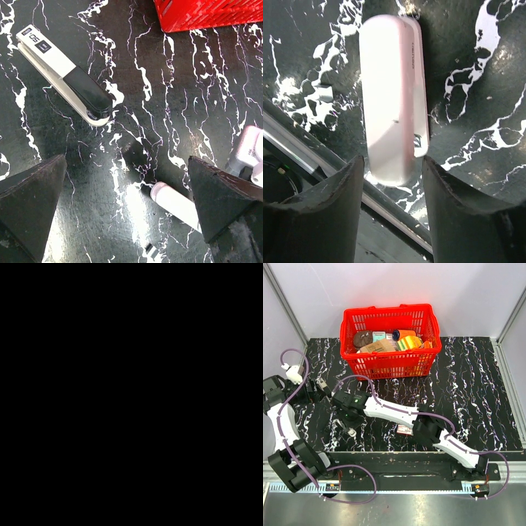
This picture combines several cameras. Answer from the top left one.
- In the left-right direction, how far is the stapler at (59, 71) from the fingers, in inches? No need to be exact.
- Close to 3 in left.
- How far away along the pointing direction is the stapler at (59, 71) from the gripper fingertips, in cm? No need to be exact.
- About 13 cm, forward only.
